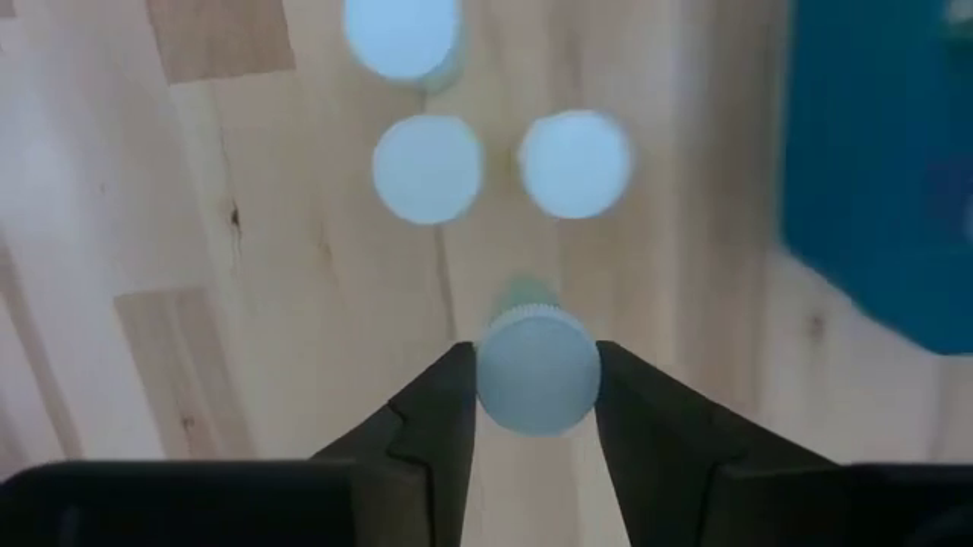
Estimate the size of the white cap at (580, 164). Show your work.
True span ≈ 2.7 cm
Edge pixels: (520, 164), (631, 164)
Span in pixels = 631 - 520 = 111 px
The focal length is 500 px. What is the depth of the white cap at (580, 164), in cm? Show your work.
Distance from the camera = focal length · true span / span in pixels = 500 · 2.7 / 111 = 12.2 cm
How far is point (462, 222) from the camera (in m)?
0.187
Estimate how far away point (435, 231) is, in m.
0.188
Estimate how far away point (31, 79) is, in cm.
17.2
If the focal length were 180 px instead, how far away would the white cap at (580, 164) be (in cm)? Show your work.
Distance from the camera = focal length · true span / span in pixels = 180 · 2.7 / 111 = 4.4 cm
